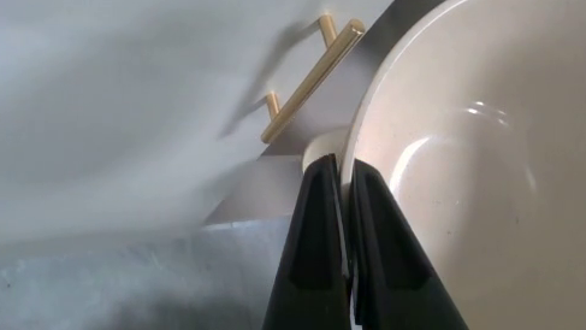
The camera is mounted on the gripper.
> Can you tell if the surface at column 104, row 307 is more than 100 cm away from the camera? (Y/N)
N
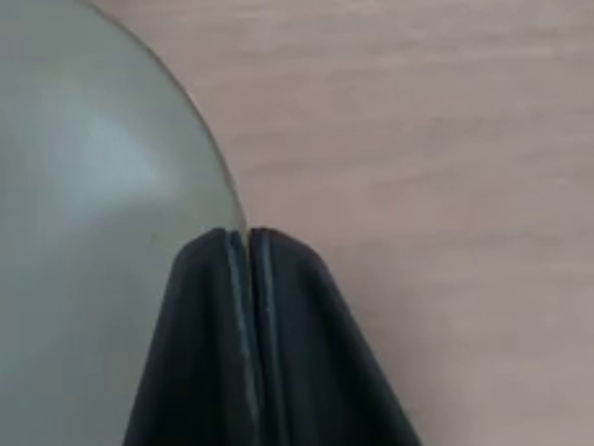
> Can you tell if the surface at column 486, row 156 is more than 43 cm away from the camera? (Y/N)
N
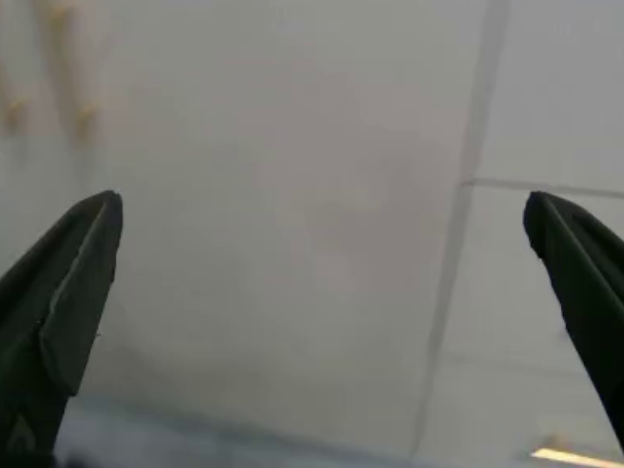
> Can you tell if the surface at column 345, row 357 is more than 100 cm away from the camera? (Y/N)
N
